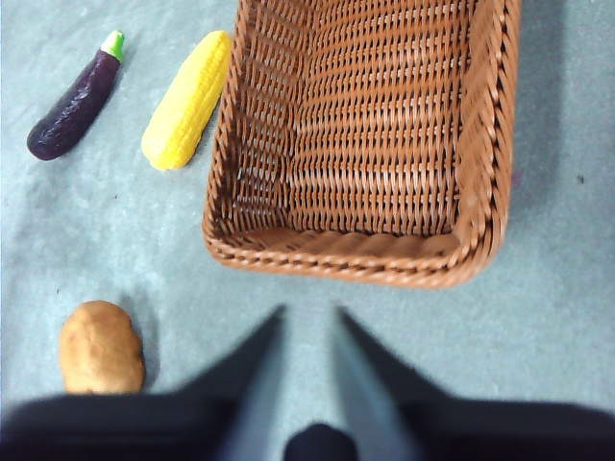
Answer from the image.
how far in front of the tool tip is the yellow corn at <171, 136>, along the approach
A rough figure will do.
0.26 metres
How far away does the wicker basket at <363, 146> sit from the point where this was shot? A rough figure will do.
0.31 metres
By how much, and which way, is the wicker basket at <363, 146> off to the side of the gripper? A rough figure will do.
right 0.04 metres
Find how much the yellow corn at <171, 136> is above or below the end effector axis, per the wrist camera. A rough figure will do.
up 0.01 metres
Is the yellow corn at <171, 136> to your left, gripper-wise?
yes
